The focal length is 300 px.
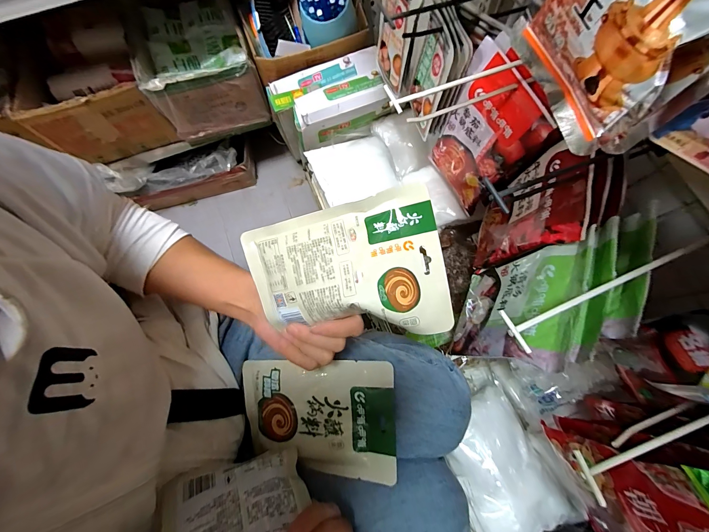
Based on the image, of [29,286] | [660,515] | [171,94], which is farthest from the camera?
[171,94]

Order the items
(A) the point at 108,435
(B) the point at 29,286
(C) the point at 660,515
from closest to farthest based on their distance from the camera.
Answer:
(B) the point at 29,286, (A) the point at 108,435, (C) the point at 660,515

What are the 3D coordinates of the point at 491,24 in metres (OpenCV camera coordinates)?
(0.183, -0.320, 0.400)

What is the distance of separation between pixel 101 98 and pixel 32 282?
0.615m

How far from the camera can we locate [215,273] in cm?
32.4

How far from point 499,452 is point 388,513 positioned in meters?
0.291

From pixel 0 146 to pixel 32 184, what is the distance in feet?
0.092

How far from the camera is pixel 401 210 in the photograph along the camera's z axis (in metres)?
0.248

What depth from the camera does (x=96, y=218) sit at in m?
0.281

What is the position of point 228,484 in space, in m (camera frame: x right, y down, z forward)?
(-0.119, 0.206, 0.285)

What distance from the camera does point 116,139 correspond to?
69.2 centimetres

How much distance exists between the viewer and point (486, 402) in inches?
21.77

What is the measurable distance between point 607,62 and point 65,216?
395 millimetres

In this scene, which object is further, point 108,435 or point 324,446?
point 324,446

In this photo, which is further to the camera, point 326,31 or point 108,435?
point 326,31

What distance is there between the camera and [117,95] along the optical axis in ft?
2.000

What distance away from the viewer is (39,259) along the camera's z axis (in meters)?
0.197

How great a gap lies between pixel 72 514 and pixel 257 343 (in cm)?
19.6

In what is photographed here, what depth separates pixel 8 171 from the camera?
21.0cm

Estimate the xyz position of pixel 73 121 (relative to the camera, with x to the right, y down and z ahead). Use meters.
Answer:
(-0.579, -0.298, 0.623)

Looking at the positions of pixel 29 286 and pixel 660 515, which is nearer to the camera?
pixel 29 286

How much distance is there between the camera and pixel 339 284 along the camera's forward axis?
26.0 centimetres

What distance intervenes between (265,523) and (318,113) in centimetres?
63.8
